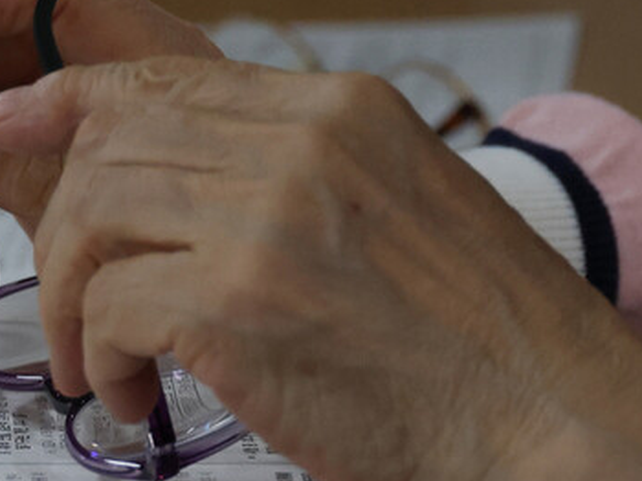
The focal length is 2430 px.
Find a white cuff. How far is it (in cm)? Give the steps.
Pixel: (532, 197)
Edges: (485, 145), (586, 276)
Apparent span = √((586 − 485)² + (276 − 145)²) = 165 px
Real span ≈ 3.2 cm
Distance from the camera = focal length × real span ÷ apparent span = 2430 × 3.2 ÷ 165 = 47.1 cm
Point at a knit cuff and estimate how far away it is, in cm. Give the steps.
Pixel: (553, 202)
Edges: (488, 134), (617, 300)
Apparent span = √((617 − 488)² + (300 − 134)²) = 210 px
Real span ≈ 4.1 cm
Distance from the camera = focal length × real span ÷ apparent span = 2430 × 4.1 ÷ 210 = 47.4 cm
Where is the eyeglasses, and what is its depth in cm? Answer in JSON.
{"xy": [13, 311], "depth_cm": 46.6}
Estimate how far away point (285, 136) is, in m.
0.410
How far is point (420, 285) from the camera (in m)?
0.407
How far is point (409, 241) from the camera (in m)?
0.409
